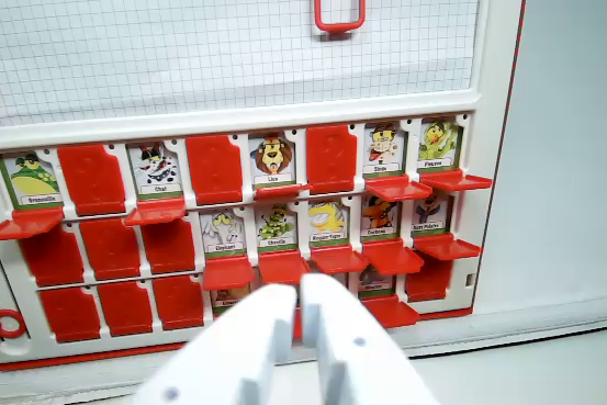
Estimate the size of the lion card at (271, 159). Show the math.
Real size ≈ 2.8 cm
Edge pixels: (269, 134), (275, 186)
Apparent size = √((275 − 269)² + (186 − 134)²) = 52 px
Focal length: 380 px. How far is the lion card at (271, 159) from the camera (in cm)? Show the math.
Distance = focal length × real size ÷ apparent size = 380 × 2.8 ÷ 52 = 20.5 cm
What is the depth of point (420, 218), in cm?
23.7
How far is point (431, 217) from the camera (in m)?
0.24
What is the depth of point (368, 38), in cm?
18.7
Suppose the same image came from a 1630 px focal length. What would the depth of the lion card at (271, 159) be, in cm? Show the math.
Distance = focal length × real size ÷ apparent size = 1630 × 2.8 ÷ 52 = 87.8 cm
